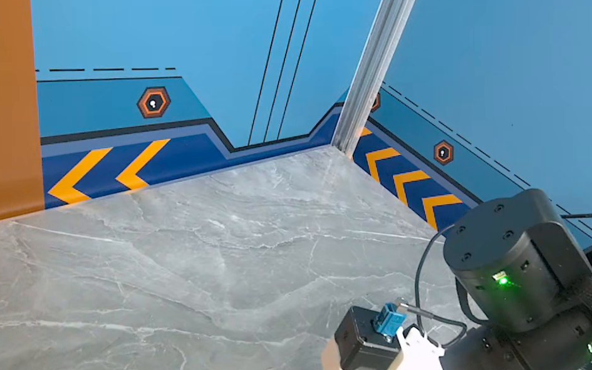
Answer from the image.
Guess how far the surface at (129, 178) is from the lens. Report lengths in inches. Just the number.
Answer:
25.8
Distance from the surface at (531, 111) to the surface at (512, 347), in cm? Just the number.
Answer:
57.0
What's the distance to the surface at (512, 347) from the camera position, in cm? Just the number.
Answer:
25.4
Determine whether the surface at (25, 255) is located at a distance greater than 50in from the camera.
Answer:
No
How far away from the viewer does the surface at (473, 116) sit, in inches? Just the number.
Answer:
30.6
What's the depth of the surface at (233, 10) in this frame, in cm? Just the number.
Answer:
62.6
